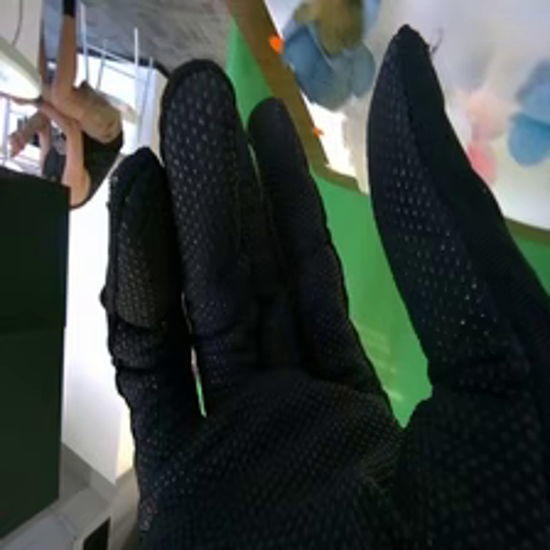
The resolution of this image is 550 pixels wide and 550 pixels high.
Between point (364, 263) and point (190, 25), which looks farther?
point (190, 25)

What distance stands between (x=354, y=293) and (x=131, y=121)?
7.149 feet

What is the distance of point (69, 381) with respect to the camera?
2.521 metres

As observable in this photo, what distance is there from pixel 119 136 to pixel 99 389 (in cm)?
128.6

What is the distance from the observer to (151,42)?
6.548 ft

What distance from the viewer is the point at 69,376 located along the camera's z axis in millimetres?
2520

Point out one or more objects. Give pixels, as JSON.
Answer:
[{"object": "blue flower", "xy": [325, 67]}]

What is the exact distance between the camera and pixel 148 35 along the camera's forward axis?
1.941 m

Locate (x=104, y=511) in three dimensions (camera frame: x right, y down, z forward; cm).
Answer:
(-156.9, 121.7, 248.7)

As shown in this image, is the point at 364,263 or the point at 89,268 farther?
the point at 89,268

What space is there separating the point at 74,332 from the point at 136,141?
3.828 ft

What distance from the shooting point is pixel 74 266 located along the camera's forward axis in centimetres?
249.5

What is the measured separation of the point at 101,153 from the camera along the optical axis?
201.1 centimetres

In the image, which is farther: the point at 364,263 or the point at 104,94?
the point at 104,94

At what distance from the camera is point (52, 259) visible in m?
0.502

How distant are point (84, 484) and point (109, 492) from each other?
270mm

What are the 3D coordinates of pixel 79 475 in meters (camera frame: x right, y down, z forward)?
(-1.854, 1.066, 2.575)

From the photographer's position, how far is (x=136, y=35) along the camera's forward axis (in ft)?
6.495
